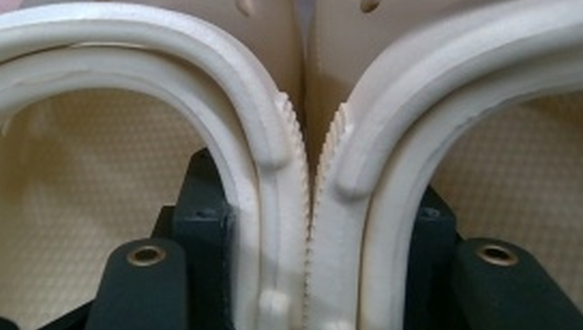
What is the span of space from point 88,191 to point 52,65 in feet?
0.274

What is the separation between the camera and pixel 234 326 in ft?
0.265

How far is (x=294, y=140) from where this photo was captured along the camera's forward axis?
8.3cm

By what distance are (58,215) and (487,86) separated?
13.9 centimetres

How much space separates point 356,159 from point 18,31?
0.203ft

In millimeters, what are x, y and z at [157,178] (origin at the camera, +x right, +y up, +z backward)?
(-47, -5, -159)

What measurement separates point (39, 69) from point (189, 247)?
0.043 metres

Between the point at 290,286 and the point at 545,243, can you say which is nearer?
the point at 290,286

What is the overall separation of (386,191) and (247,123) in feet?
0.085

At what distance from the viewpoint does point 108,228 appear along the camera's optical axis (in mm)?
153

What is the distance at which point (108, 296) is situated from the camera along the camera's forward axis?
0.060 metres

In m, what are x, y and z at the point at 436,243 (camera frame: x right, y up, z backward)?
(0.023, -0.013, -0.077)

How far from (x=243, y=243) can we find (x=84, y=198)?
0.320 ft

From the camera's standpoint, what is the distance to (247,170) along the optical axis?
3.26 inches

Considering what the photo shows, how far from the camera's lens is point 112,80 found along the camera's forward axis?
0.083 m

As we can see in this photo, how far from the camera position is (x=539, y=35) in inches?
2.56

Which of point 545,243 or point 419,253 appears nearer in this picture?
point 419,253

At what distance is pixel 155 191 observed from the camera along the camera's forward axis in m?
0.158

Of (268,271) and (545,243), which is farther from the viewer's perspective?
(545,243)

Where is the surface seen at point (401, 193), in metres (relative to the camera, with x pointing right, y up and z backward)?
(0.017, -0.005, -0.074)

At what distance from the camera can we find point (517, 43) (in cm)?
6.5
